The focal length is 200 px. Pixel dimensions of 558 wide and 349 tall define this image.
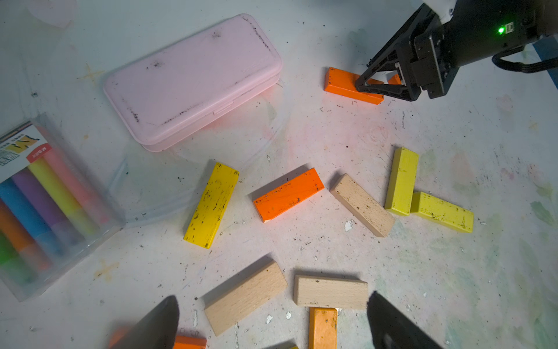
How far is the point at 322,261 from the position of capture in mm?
247

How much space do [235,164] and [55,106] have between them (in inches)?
8.25

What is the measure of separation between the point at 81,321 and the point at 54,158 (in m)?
0.157

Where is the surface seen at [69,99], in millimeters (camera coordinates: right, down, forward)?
(-235, -95, 226)

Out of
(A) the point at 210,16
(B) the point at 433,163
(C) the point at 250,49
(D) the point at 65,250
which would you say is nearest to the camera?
(D) the point at 65,250

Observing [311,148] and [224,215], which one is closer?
[224,215]

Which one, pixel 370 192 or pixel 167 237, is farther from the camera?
pixel 370 192

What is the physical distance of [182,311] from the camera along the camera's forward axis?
21.1 cm

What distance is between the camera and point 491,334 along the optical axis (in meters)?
0.273

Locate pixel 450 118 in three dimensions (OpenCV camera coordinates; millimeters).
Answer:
(293, -105, 322)

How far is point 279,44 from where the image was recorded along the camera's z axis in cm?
28.7

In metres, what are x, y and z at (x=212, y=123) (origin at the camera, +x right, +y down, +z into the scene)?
(-0.077, -0.075, 0.250)

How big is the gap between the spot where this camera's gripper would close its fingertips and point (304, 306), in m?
0.153

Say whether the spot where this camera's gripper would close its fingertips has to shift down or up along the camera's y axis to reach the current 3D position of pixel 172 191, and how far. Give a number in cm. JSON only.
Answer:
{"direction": "up", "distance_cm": 4.5}

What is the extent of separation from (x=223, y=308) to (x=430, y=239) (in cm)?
29.2

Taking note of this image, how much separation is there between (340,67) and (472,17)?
0.498 ft

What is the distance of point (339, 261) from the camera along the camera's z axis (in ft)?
0.825

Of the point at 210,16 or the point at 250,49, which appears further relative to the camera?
the point at 210,16

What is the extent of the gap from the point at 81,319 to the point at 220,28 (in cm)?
33.4

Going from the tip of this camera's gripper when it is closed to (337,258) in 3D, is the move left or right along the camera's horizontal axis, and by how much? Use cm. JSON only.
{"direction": "right", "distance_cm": 8.3}

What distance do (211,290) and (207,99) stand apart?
0.202 metres

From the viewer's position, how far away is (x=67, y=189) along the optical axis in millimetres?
200

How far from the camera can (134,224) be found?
0.217 metres

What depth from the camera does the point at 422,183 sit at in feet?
0.962

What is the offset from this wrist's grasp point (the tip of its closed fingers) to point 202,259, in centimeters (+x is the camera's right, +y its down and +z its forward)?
(-8.0, 2.7, 12.7)

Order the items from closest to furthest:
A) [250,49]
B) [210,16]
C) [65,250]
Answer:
[65,250] → [250,49] → [210,16]

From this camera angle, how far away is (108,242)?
8.25 inches
